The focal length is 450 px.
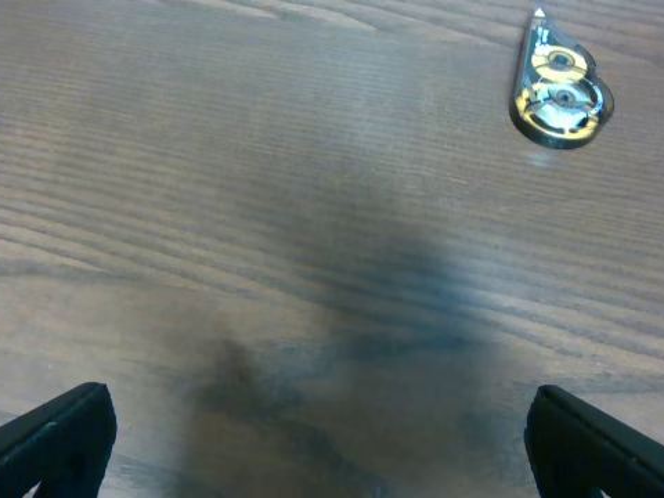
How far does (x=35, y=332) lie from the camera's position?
179 mm

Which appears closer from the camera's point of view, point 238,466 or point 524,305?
point 238,466

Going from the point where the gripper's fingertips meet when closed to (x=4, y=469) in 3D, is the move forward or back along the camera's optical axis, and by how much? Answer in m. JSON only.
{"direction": "back", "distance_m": 0.032}

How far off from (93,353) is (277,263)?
0.271 ft

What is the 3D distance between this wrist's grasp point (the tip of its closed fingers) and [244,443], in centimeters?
8.2

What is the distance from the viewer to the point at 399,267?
0.197 meters

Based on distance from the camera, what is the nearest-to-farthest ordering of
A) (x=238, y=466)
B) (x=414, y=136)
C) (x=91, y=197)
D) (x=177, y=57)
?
(x=238, y=466) < (x=91, y=197) < (x=414, y=136) < (x=177, y=57)

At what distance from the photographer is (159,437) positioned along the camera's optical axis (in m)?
0.162

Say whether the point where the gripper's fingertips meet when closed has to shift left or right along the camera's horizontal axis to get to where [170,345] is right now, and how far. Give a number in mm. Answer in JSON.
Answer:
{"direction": "left", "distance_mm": 61}

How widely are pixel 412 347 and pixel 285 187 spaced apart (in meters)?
0.094

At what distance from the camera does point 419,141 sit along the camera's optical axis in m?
0.230

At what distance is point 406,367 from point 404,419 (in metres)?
0.020

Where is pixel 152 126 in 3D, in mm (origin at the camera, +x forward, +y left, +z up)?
(231, 93, 64)

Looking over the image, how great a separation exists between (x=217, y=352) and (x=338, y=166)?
0.342 ft

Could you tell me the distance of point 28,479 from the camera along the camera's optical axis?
6.9 cm

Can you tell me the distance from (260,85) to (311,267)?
114 millimetres

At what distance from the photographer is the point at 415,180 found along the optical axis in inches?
8.60

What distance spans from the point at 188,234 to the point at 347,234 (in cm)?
7.2

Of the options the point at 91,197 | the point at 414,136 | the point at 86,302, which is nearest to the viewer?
the point at 86,302

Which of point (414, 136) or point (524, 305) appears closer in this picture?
point (524, 305)

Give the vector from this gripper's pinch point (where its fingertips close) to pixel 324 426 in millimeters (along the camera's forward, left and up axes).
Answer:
(71, -1, -32)

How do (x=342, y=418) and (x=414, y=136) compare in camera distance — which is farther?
(x=414, y=136)

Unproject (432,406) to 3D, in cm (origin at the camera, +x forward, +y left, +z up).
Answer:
(17.1, -3.8, -5.9)

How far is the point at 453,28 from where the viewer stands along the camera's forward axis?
0.271 metres

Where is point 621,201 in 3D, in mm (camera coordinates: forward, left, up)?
(216, -137, 23)

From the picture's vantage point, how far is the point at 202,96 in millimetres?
241

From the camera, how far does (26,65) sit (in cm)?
25.0
